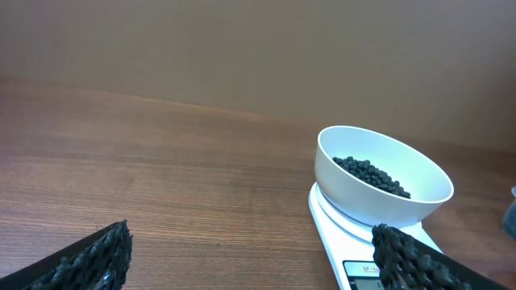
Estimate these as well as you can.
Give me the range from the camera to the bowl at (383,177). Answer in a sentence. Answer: The bowl sits 0.375m from the camera.
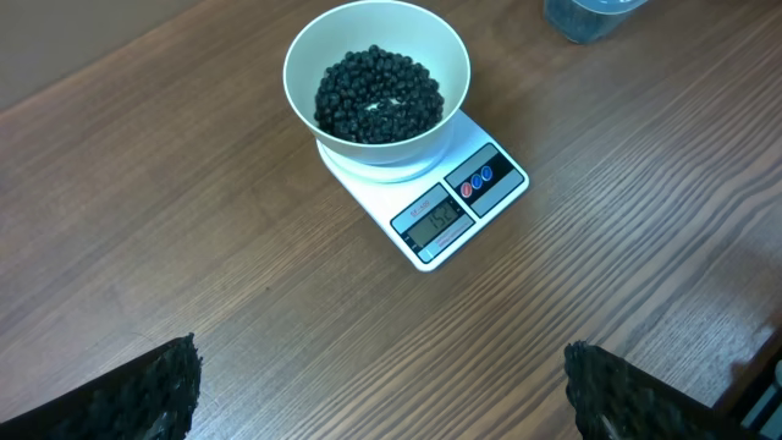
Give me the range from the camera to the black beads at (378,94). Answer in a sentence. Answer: The black beads at (378,94) sit 0.405m from the camera.
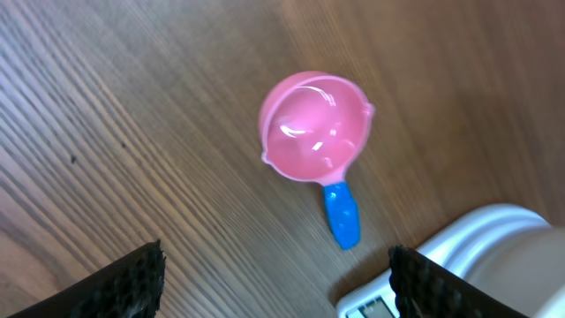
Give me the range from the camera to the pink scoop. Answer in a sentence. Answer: The pink scoop sits 0.215m from the camera.
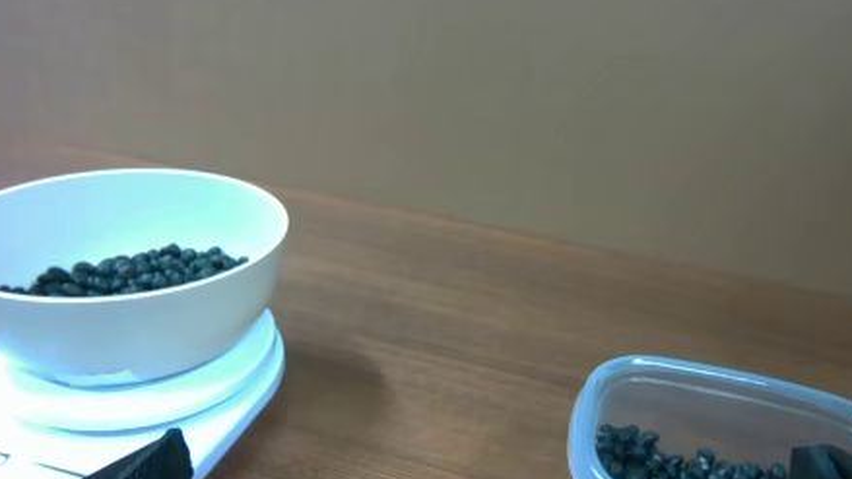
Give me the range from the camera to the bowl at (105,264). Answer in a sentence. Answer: The bowl at (105,264) sits 0.390m from the camera.
